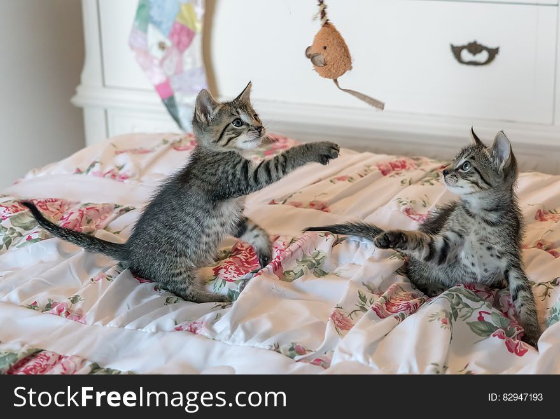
(1) Please estimate the real-world length of the bronze drawer handle, taking its longest visible dimension.
Solution: I make the bronze drawer handle about 0.3 ft.
(2) Where along the depth axis is the bronze drawer handle, counting from the camera?
Solution: It's roughly 6.5 ft from the lens.
